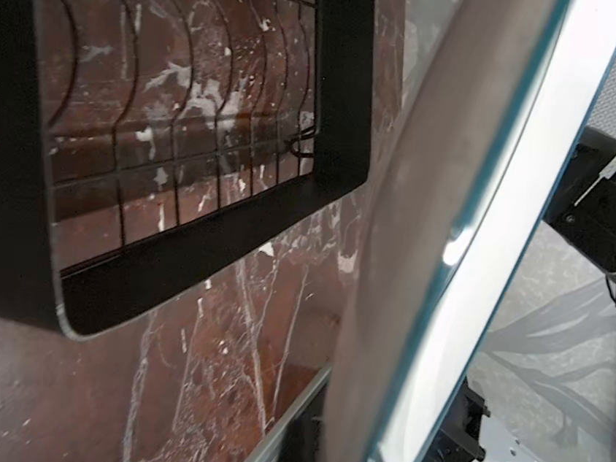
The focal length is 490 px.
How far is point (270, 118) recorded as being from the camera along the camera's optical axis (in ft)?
1.228

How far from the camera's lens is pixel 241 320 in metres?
0.374

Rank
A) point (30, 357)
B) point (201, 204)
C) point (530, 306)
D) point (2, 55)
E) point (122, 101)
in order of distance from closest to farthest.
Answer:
point (2, 55) → point (30, 357) → point (122, 101) → point (201, 204) → point (530, 306)

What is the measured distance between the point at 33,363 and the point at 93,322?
0.086 metres

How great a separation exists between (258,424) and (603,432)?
0.604 metres

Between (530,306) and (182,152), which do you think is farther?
(530,306)

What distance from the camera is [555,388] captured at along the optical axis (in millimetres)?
772

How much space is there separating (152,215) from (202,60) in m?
0.093

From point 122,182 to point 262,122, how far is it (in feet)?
0.454

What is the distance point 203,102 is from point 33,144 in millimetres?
179

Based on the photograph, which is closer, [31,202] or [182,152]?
[31,202]

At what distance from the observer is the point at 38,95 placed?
0.409 ft

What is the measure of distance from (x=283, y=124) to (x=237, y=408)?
0.206 metres

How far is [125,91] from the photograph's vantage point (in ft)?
0.805

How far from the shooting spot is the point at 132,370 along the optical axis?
28.0 cm

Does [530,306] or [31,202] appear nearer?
[31,202]

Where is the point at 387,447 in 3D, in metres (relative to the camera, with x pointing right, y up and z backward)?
(0.011, -0.028, -0.072)

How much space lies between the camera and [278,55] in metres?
0.374

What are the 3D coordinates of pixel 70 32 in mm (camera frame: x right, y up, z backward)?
(-104, 82, -213)

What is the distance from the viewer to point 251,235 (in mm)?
250

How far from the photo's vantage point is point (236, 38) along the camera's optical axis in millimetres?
321

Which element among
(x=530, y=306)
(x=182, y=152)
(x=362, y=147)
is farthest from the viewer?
(x=530, y=306)

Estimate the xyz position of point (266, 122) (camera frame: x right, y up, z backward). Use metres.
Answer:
(-0.031, 0.080, -0.372)
